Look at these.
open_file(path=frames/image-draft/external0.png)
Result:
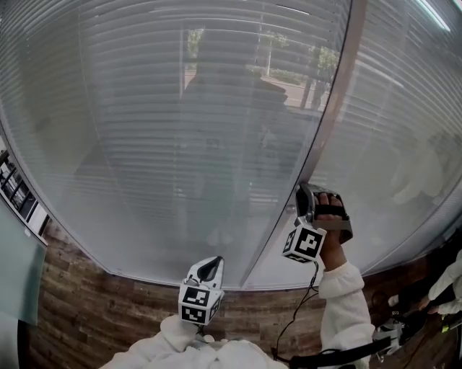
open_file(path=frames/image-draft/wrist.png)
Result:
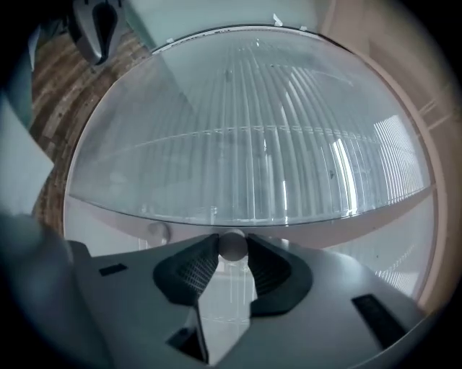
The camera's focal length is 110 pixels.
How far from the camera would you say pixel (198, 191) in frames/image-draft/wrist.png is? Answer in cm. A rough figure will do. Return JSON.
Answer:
{"value_cm": 16}
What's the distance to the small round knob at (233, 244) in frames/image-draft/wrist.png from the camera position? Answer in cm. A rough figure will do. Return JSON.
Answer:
{"value_cm": 11}
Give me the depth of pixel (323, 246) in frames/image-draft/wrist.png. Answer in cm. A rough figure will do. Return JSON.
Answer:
{"value_cm": 11}
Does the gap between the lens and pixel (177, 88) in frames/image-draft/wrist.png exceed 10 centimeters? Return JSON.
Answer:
{"value": true}
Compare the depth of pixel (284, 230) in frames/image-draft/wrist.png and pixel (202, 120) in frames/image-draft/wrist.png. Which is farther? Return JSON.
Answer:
{"value": "pixel (202, 120) in frames/image-draft/wrist.png"}
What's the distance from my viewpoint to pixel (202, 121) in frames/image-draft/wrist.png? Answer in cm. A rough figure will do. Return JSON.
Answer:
{"value_cm": 19}
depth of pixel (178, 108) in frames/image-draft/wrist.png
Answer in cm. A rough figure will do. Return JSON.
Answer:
{"value_cm": 21}
